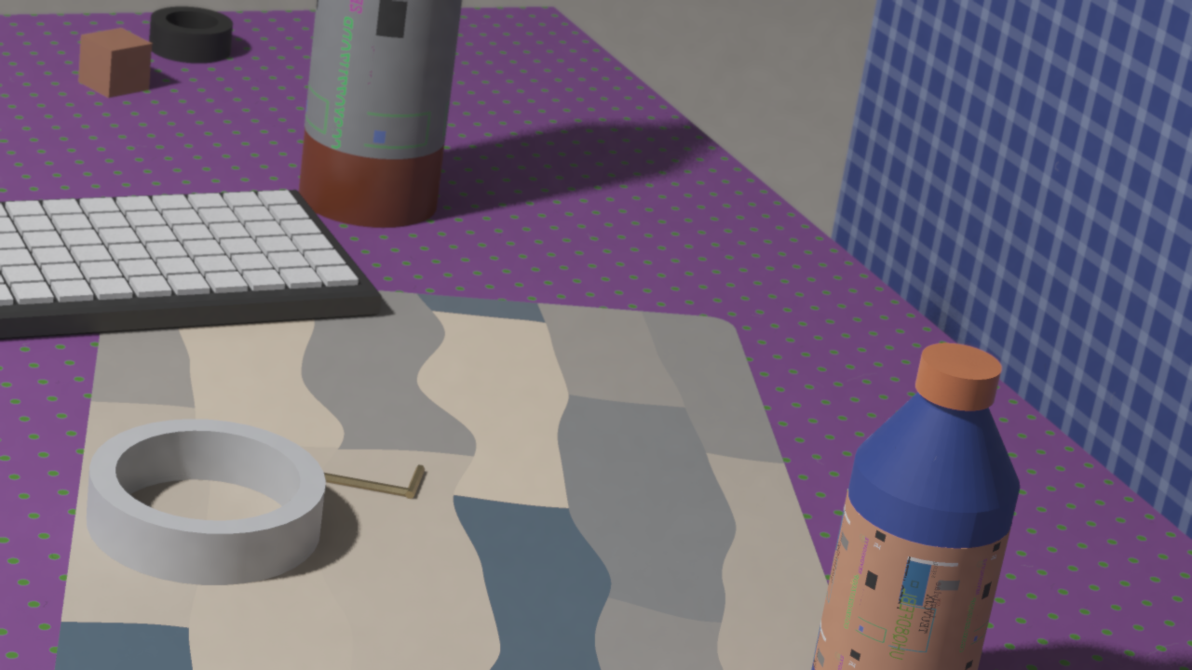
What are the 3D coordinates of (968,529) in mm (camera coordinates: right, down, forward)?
(138, 72, 969)

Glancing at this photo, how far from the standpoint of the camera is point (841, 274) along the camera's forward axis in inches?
56.22

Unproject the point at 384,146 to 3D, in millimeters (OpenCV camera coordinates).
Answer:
(-111, -99, 1377)

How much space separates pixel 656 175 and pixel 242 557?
1.763 ft

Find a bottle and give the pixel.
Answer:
(923,527)

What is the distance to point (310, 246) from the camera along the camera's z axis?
1.32 meters

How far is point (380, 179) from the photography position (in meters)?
1.39

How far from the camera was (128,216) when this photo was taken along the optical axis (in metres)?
1.32

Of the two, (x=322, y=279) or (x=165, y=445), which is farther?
(x=322, y=279)

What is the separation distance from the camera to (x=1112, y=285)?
1.68 m

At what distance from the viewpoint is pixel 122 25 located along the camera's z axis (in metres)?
1.63

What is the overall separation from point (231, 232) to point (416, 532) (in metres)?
0.28

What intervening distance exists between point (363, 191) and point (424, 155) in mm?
37

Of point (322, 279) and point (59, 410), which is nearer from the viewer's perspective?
point (59, 410)

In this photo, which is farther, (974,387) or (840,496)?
(840,496)

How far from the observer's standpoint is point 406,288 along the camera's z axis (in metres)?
1.33

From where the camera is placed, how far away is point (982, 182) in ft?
5.90

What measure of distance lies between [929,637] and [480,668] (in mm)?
175
